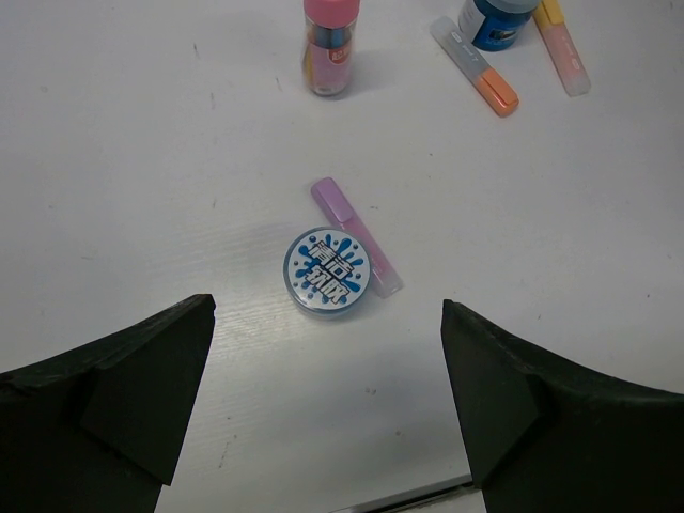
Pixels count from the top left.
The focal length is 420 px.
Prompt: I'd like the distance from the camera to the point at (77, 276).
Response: approx. 35.3 cm

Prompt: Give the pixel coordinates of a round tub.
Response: (326, 273)

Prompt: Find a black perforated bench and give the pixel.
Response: I don't see the black perforated bench anywhere in the frame.

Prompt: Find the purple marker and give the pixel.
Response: (337, 203)

